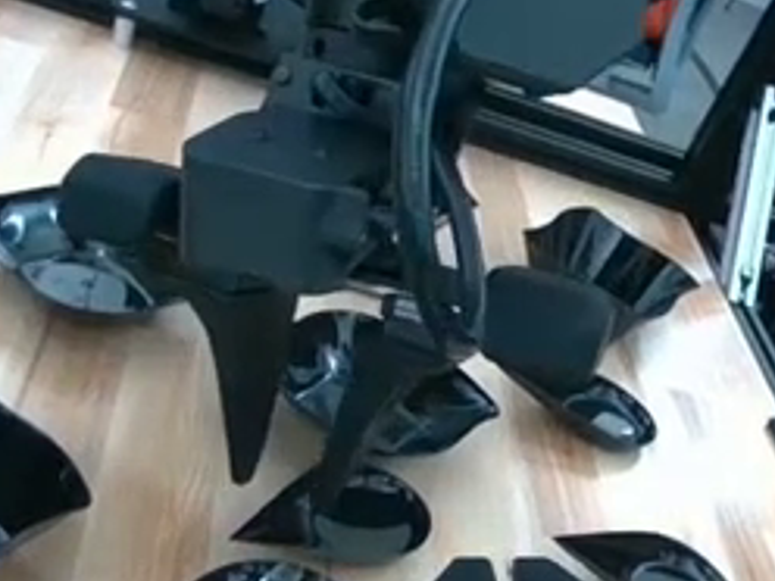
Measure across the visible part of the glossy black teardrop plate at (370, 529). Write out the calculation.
Physical span ≈ 7.0 cm
Edge pixels: (254, 516), (429, 516)
Apparent span = 429 - 254 = 175 px
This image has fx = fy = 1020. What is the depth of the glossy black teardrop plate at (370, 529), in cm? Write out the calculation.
Depth = focal length · physical span / apparent span = 1020 · 7.0 / 175 = 40.8 cm
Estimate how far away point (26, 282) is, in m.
0.417
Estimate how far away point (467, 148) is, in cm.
70.2
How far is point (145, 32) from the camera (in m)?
0.642
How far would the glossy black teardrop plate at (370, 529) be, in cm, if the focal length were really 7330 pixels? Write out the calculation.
Depth = focal length · physical span / apparent span = 7330 · 7.0 / 175 = 293.2 cm
